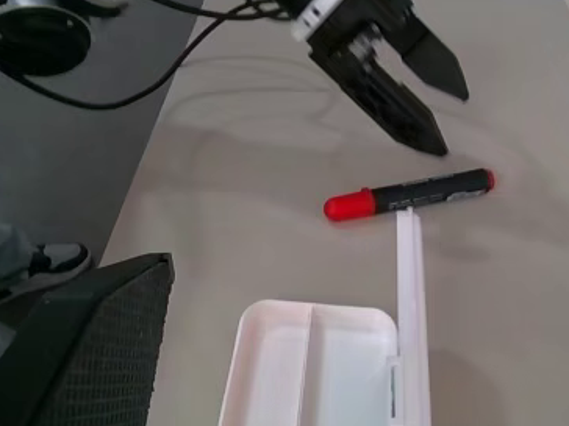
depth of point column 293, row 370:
32.4cm
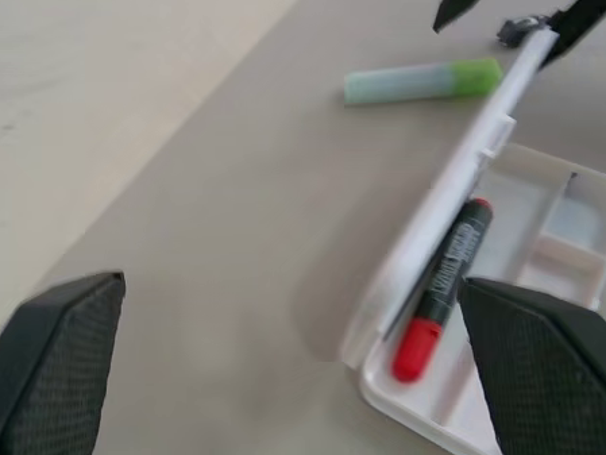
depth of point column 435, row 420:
25.9cm
